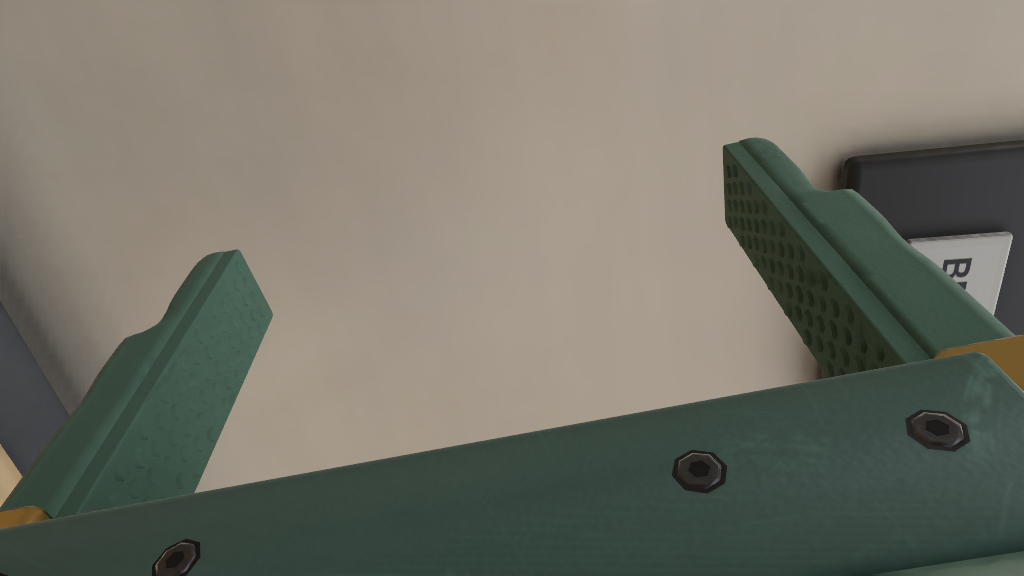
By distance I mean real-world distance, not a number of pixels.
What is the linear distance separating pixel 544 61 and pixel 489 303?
10.5 cm

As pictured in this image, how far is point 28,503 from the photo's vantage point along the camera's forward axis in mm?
93

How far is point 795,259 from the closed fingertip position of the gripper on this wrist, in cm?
6.9

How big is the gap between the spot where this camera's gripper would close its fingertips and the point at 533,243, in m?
0.119

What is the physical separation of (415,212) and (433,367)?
3.10 inches

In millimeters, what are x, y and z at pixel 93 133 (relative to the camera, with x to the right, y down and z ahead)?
(-172, -64, 268)

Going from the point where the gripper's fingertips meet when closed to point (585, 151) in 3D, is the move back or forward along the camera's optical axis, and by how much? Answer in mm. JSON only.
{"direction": "forward", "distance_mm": 96}

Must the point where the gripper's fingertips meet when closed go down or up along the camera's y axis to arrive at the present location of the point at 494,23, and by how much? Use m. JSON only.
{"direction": "up", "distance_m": 0.080}

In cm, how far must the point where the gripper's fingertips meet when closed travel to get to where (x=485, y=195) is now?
11.2

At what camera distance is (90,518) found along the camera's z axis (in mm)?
70

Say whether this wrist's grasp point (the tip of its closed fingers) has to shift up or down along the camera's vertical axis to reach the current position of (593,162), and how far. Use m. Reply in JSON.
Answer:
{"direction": "up", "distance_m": 0.036}

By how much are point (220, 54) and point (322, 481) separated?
22.7 cm

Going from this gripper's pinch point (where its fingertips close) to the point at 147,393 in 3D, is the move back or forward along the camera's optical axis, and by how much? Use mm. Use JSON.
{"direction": "back", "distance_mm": 41}

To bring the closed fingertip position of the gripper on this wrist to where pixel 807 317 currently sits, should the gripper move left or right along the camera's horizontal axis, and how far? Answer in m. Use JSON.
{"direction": "right", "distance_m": 0.056}

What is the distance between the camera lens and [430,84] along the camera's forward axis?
242mm

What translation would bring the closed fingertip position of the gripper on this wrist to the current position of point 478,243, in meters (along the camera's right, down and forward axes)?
(-0.007, -0.006, 0.120)

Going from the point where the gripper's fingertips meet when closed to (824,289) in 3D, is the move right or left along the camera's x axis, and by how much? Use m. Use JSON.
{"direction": "right", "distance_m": 0.055}

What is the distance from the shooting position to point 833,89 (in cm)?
22.7

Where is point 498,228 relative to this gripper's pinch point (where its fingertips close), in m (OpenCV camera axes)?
(0.001, -0.012, 0.116)

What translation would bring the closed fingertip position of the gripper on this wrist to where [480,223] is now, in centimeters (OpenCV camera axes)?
(-0.6, -1.4, 11.6)
